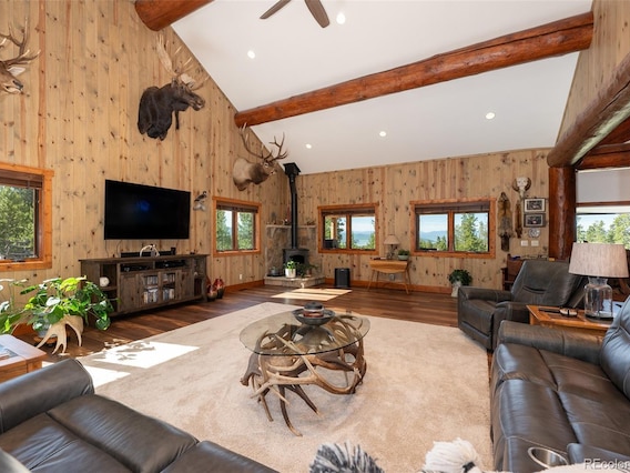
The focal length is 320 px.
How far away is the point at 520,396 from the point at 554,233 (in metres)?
5.43

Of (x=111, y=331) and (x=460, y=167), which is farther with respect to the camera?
(x=460, y=167)

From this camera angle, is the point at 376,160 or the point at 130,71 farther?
the point at 376,160

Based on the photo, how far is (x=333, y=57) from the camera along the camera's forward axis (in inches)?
211

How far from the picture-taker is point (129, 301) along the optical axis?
4532 millimetres

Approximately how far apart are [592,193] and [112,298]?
908 cm

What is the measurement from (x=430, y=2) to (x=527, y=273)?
12.0ft

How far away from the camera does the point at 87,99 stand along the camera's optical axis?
176 inches

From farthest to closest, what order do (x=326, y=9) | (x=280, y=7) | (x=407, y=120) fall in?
(x=407, y=120) → (x=326, y=9) → (x=280, y=7)

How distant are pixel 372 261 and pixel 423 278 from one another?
3.95 ft

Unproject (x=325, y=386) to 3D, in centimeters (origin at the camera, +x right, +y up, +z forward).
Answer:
(6, -95, 205)

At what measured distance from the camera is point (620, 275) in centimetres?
246

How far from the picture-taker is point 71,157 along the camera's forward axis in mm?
4286

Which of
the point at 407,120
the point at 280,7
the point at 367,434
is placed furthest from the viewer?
the point at 407,120

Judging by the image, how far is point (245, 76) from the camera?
20.4 ft

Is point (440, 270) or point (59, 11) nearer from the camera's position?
point (59, 11)

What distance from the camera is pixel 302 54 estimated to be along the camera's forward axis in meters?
5.47

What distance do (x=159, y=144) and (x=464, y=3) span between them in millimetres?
4986

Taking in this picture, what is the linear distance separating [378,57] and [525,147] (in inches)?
137

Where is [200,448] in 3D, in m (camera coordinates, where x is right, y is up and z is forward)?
(-0.41, -0.75, 1.12)

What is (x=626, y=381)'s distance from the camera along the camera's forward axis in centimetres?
165

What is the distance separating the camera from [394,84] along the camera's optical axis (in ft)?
17.1

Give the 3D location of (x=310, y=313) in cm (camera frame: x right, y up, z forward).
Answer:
(-5, -66, 277)
